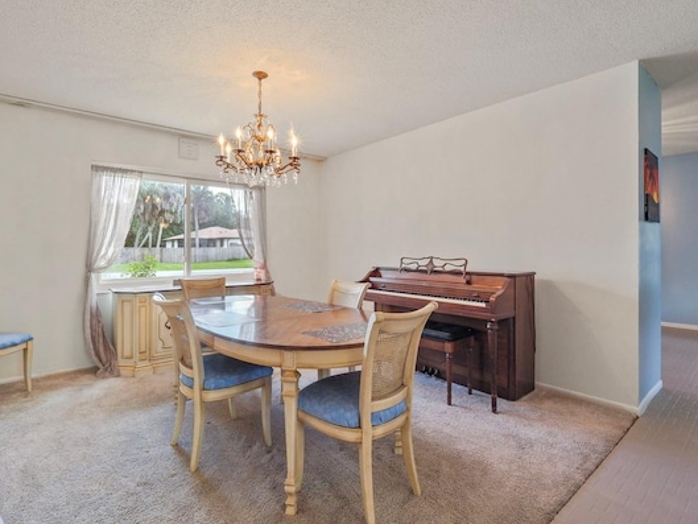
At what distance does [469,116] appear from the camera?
3.83 meters

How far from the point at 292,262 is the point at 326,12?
3.60 m

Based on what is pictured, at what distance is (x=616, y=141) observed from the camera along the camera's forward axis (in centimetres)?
296

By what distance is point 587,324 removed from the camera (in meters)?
3.11

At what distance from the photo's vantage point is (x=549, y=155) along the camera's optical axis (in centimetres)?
331

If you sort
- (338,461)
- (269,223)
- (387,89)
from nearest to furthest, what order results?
(338,461)
(387,89)
(269,223)

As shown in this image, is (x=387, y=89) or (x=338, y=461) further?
(x=387, y=89)

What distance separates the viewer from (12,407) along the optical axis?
2829 millimetres

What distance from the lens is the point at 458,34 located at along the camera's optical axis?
245 centimetres

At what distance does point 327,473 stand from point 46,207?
3.54 meters

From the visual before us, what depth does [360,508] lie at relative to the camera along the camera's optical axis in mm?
1777

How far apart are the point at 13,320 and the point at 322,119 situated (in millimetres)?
3469

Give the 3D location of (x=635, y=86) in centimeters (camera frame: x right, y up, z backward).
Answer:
(204, 125, -286)

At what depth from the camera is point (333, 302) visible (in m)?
3.16

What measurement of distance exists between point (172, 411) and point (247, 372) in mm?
1023

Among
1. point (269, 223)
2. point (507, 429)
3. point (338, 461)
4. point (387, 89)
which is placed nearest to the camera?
point (338, 461)

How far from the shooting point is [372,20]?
7.44ft

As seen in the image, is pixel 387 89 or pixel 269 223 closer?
pixel 387 89

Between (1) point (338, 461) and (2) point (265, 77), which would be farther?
(2) point (265, 77)

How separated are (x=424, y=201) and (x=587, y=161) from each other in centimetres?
158

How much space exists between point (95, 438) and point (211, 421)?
702mm

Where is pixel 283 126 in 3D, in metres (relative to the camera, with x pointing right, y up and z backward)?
(-0.72, 1.46, -4.15)

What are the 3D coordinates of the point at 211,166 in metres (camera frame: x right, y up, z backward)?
(-1.65, 1.14, -4.59)
